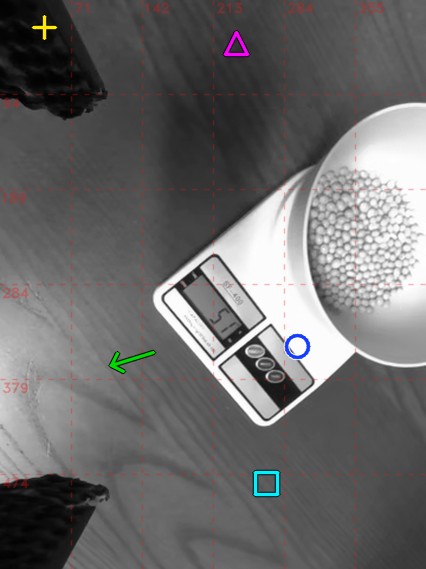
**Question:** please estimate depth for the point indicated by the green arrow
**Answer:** 296 millimetres

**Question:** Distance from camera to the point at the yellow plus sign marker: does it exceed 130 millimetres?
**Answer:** No

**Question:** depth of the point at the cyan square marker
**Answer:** 340 millimetres

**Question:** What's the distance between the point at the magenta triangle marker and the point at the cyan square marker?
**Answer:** 370 millimetres

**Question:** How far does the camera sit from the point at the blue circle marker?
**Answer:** 316 millimetres

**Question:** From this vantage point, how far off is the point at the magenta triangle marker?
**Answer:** 304 millimetres

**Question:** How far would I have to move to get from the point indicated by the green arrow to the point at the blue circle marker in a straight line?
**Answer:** 150 millimetres

